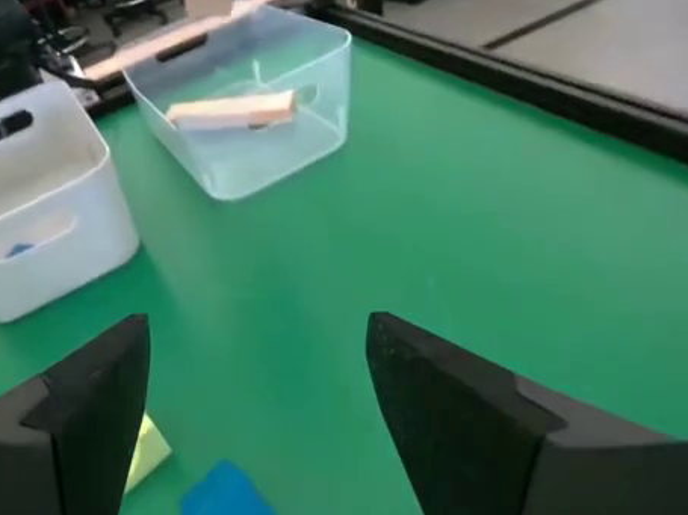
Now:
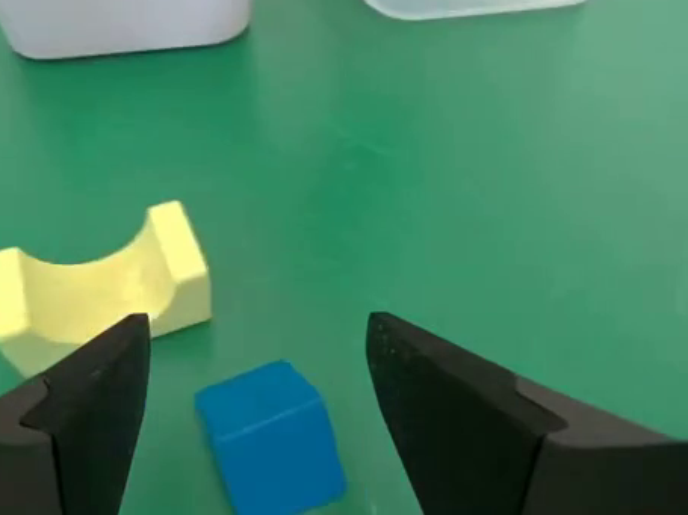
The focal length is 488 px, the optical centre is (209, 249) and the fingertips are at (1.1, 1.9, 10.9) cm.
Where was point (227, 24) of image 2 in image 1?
[125, 250]
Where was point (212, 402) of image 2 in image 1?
[187, 504]
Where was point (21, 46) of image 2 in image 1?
out of view
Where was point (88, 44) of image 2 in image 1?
[38, 299]
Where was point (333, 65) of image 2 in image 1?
[206, 249]
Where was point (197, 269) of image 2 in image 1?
[147, 426]
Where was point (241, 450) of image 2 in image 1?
out of view
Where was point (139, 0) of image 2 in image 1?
[62, 262]
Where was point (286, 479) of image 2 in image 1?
out of view
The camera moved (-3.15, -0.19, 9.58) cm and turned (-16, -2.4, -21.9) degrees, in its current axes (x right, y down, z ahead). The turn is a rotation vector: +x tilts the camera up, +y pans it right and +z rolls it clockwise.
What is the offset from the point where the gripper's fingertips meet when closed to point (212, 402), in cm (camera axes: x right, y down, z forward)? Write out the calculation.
Same point in image 1: (187, 504)
Lens distortion: small
Without the rotation = (187, 504) rotated by (16, 2.4, 21.9) degrees = (148, 332)
Parallax in y = 332 - 402 = -70 px
Pixels from centre = 332 - 249 = 83 px
Depth = (focal length · move down - pixels from centre · move ahead) / parallax = (488 · (-0.19) - 83 · 9.58) / (-70) = (-92.72 - 795.14) / (-70) = -887.86 / (-70) = 12.7 cm
Right of the camera = (x - centre x) · depth / focal length = (212 - 209) · 12.7 / 488 = 0.1 cm
Down from the camera = (y - centre y) · depth / focal length = (402 - 249) · 12.7 / 488 = 4.0 cm
From the fingertips = (right, down, depth) - fingertips = (0.1, 4.0, 12.7) - (1.1, 1.9, 10.9) = (-1.0, 2.1, 1.8) cm
Would closing now pinch that exact spot? no
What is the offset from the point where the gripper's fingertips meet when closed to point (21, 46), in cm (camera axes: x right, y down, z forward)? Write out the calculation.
Same point in image 1: out of view, so can't triangulate
Estimated depth ≈ 23.0 cm
Right of the camera = (x - centre x) · depth / focal length = (21 - 209) · 23.0 / 488 = -8.9 cm
Down from the camera = (y - centre y) · depth / focal length = (46 - 249) · 23.0 / 488 = -9.6 cm
From the fingertips = (right, down, depth) - fingertips = (-8.9, -9.6, 23.0) - (1.1, 1.9, 10.9) = (-10.0, -11.5, 12.1) cm
Would closing now pinch that exact spot? no
